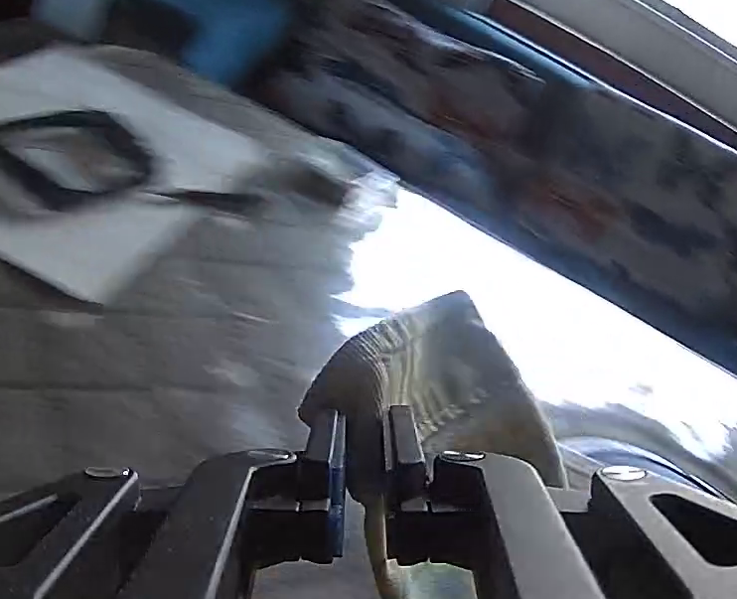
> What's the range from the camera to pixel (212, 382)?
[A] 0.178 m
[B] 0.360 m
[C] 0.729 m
B
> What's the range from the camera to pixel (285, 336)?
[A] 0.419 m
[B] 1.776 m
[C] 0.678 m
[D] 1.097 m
A
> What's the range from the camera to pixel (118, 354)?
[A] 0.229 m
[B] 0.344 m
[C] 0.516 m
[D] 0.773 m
B
